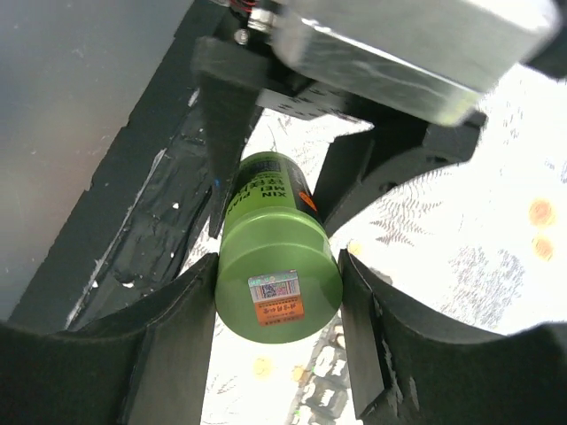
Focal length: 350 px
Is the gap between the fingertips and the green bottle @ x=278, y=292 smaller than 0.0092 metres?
no
